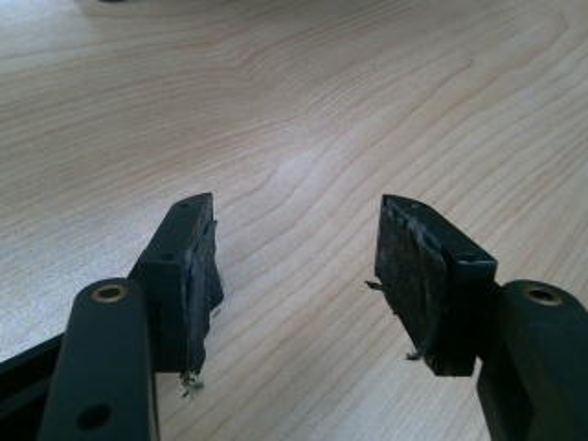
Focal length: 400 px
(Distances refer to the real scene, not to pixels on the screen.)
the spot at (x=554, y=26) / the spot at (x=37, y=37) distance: 32.7 centimeters
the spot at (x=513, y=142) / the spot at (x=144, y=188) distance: 19.1 centimeters
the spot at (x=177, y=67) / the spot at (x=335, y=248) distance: 9.5 centimeters
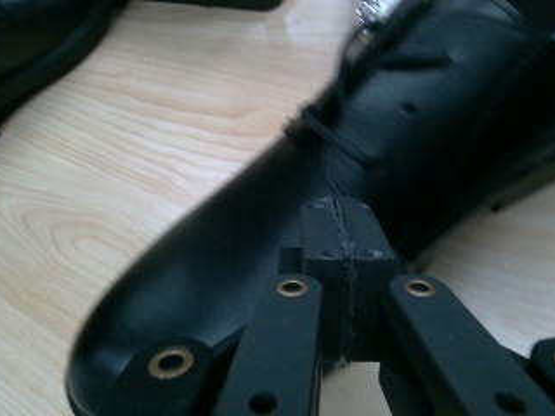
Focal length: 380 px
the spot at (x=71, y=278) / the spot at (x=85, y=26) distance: 23.7 centimeters
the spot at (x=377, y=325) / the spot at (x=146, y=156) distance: 21.8 centimeters
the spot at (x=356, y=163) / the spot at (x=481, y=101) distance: 4.9 centimeters
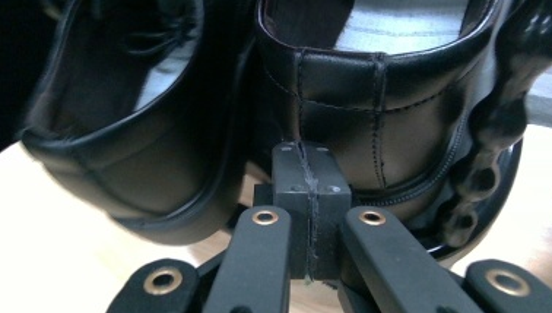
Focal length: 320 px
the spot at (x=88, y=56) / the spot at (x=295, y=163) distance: 14.9 centimeters
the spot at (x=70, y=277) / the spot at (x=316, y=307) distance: 22.6 centimeters
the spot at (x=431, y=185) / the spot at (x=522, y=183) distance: 22.2 centimeters
